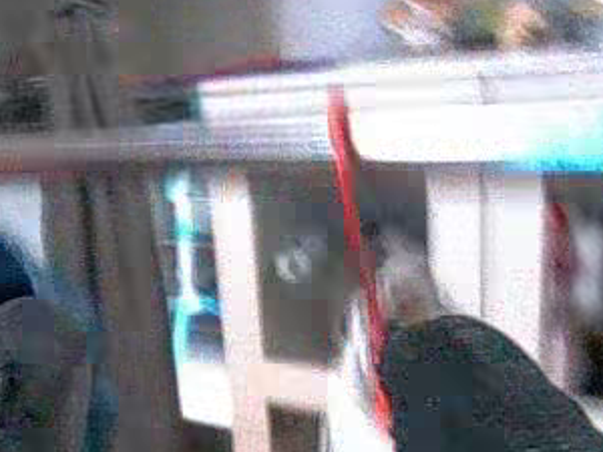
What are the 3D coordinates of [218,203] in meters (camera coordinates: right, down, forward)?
(-0.108, -0.028, 1.044)

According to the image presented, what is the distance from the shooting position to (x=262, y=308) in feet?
3.551

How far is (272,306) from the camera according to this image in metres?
1.093

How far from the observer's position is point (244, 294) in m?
1.071

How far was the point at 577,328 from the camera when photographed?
93.3 centimetres

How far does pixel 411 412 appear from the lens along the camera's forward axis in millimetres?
95

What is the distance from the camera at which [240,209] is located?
1036 mm

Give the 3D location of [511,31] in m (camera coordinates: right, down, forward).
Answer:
(0.268, -0.251, 1.133)

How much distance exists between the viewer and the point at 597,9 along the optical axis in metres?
1.075

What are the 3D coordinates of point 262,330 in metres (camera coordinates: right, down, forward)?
(-0.054, 0.140, 1.086)

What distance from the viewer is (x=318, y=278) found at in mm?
1064

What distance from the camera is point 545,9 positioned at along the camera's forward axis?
1.102 meters
